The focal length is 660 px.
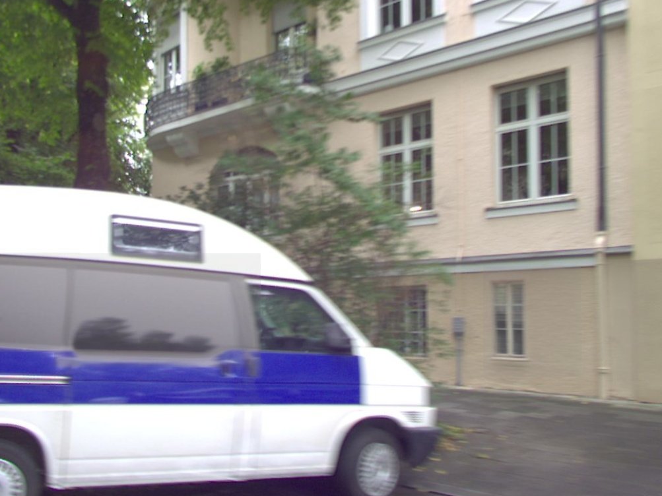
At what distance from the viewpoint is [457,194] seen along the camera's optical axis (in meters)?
13.7

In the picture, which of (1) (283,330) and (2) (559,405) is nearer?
(1) (283,330)

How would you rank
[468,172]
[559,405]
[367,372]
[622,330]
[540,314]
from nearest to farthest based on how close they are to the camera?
[367,372] → [559,405] → [622,330] → [540,314] → [468,172]

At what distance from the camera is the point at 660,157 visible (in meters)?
11.5

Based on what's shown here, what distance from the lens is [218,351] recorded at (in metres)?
4.74

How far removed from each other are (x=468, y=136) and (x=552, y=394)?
5.10 m

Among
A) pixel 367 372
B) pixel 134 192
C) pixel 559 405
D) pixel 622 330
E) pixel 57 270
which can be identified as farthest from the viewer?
pixel 622 330

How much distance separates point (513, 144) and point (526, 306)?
9.92 feet

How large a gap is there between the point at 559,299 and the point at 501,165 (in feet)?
9.16

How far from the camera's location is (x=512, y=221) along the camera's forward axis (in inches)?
510

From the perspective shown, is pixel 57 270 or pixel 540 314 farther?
pixel 540 314

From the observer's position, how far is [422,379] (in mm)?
5610

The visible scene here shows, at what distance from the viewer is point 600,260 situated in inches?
465

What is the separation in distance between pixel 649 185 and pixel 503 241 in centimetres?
257

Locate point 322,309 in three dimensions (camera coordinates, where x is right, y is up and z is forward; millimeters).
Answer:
(-80, -492, 5355)

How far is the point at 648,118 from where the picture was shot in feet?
38.3

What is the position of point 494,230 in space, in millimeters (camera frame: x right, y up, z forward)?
(3102, 310, 13137)

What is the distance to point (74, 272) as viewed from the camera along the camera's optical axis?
14.5 ft

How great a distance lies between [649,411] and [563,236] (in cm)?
327

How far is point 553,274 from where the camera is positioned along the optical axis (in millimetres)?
12343

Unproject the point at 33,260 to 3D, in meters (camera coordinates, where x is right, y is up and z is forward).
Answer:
(-2.03, -0.08, 4.31)

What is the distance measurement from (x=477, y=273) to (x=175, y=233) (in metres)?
8.44
